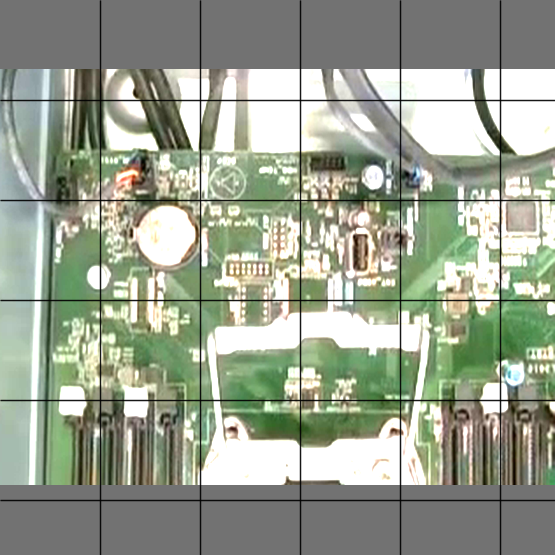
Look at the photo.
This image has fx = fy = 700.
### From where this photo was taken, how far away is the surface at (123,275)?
approximately 24.0 cm

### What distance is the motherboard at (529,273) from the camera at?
approximately 24.1 cm

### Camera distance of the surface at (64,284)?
approximately 24.0 cm

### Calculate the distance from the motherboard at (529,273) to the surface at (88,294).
approximately 15.2 cm

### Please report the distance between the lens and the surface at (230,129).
approximately 25.6 cm

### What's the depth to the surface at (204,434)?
approximately 23.9 cm

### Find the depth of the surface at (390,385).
approximately 24.0 cm

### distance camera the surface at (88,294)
approximately 24.0 cm

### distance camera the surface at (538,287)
approximately 24.1 cm

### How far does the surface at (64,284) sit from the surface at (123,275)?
approximately 2.1 cm

